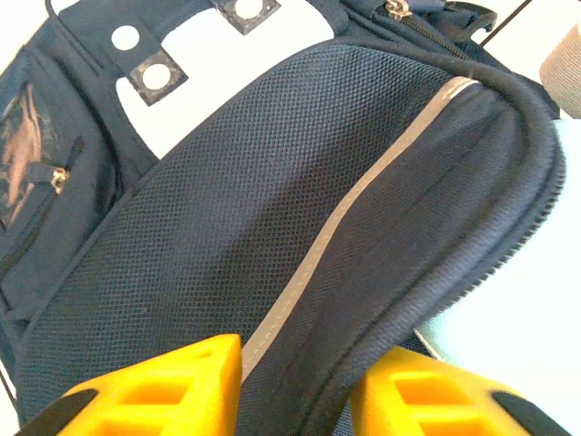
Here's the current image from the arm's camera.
- Compare the spot at pixel (501, 27) with the spot at pixel (441, 269): which one is closer to the camera? Return JSON.
- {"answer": "spot at pixel (441, 269)"}
- Please verify whether the lens is less than 100 mm from the spot at pixel (126, 393). Return JSON.
- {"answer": true}
- Estimate depth: the spot at pixel (120, 108). In millimetres, please. Return JSON.
- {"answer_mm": 183}
- what is distance of the spot at pixel (465, 244) to the camera
In millimetres, please. Return JSON.
- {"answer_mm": 69}
- Judging from the image, how far is the spot at pixel (176, 346) from the spot at pixel (120, 108)? In millimetres, please. Return JSON.
- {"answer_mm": 122}
